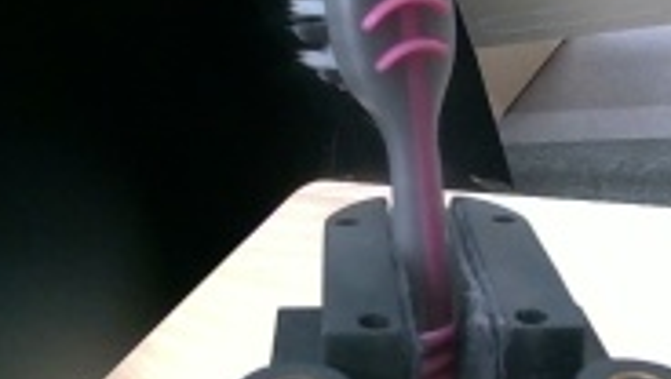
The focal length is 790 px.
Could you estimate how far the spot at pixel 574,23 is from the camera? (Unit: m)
1.72m.
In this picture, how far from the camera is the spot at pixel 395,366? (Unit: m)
0.08m.
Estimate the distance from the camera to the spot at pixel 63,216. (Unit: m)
1.41m.
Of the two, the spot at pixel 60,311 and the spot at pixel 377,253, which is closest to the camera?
The spot at pixel 377,253.
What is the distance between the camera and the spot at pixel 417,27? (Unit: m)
0.09m.
